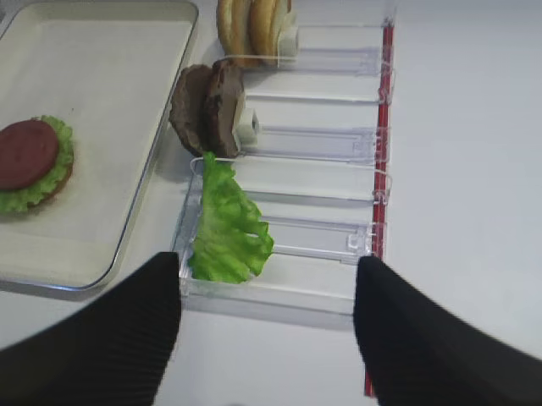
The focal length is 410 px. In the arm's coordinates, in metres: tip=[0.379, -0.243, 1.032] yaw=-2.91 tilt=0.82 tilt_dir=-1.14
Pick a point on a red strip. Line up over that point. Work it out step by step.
Red strip: pixel (378, 211)
Where the gripper would land: (329, 339)
Gap right in the picture ≈ 0.049 m
Gap up in the picture ≈ 0.108 m
Picture right, in the arm's axes = (cos(yaw), sin(yaw)) = (cos(-2.91), sin(-2.91)) = (-0.973, -0.230)
Picture up, in the arm's axes = (-sin(yaw), cos(yaw)) = (0.230, -0.973)
Move = gap right × picture right + gap up × picture up = 0.049 × (-0.973, -0.230) + 0.108 × (0.230, -0.973) = (-0.023, -0.116) m
New position = tip + move = (0.379, -0.243) + (-0.023, -0.116) = (0.356, -0.359) m
Distance to move = √((-0.023)² + (-0.116)²) = 0.118 m
Lined up before the move (within 0.02 m)? 0.118 ≥ 0.02, so no
